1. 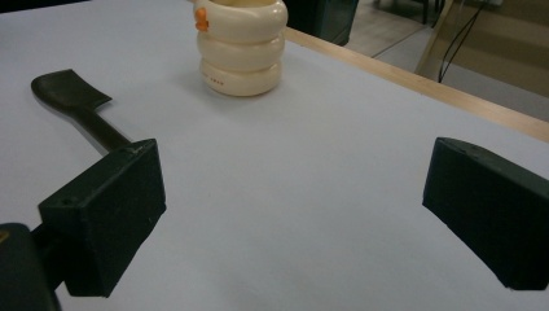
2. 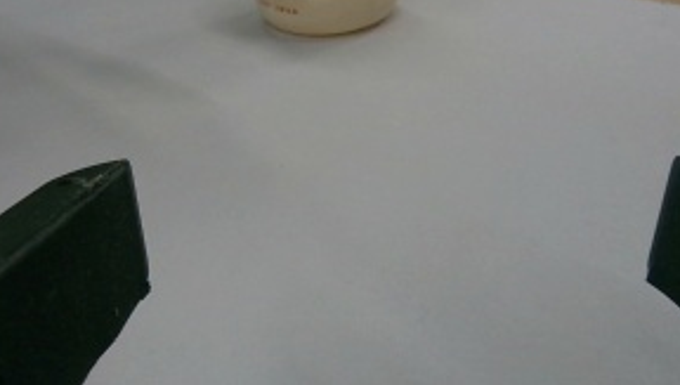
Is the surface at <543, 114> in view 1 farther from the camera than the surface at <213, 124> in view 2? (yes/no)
yes
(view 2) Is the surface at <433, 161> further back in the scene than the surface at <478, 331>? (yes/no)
yes
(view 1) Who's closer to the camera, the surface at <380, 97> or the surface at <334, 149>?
the surface at <334, 149>
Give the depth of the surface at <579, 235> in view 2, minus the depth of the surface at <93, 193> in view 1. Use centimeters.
12.3 centimeters
